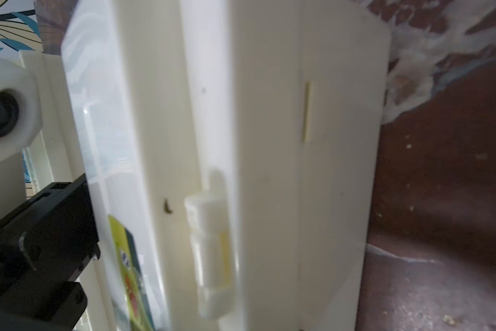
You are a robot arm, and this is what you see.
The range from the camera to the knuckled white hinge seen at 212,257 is 6.5 centimeters.
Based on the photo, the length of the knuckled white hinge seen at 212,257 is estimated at 3.3 centimeters.
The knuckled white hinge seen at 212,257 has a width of 1.0 centimeters.
